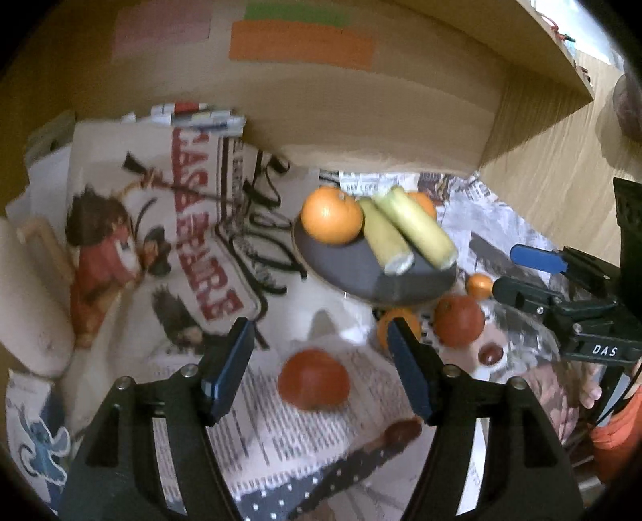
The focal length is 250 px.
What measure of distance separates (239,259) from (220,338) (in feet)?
0.293

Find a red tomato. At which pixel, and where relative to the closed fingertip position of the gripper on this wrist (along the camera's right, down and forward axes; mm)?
[314,379], offset (-4, 37, 3)

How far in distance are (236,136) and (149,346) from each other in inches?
8.32

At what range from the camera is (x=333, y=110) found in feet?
1.061

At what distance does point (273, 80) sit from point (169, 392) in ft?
1.168

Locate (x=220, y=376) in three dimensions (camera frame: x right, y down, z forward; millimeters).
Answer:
(-34, 40, 71)

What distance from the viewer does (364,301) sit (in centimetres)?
20.4

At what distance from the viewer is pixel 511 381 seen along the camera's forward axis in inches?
2.40

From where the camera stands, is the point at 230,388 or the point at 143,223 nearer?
the point at 230,388

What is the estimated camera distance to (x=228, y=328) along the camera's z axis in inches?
7.45

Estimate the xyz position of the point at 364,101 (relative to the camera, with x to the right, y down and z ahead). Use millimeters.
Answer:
(66, -243, 323)

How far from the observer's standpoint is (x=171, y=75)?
21.3 centimetres

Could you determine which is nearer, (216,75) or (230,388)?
(230,388)

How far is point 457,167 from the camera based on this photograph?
45.5 cm

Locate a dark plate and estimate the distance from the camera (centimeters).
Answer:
(353,273), 24.8 centimeters

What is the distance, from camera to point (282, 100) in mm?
295

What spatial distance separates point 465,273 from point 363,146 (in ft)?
0.843

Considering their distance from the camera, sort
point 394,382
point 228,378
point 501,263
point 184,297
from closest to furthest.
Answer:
point 228,378, point 394,382, point 184,297, point 501,263

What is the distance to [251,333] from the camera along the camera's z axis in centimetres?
10.8
